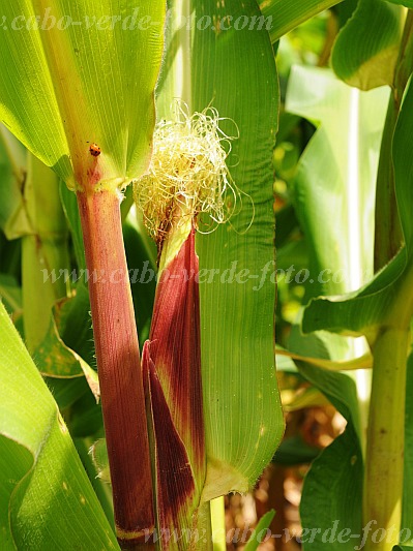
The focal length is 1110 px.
A straight line from the maroon stalk sheath at pixel 118,364 to the broad green leaf at pixel 337,176 would be 13 inches long.
Seen from the camera, of the maroon stalk sheath at pixel 118,364 and the broad green leaf at pixel 337,176 the further one is the broad green leaf.
From the viewpoint of this photo, the spot at pixel 318,154 is 33 inches away.
The spot at pixel 33,144 sits 23 inches from the camera.
The distance from the camera to the spot at pixel 235,217 comes out to 26 inches.
From the look of it, the spot at pixel 254,166 is 26 inches from the camera.
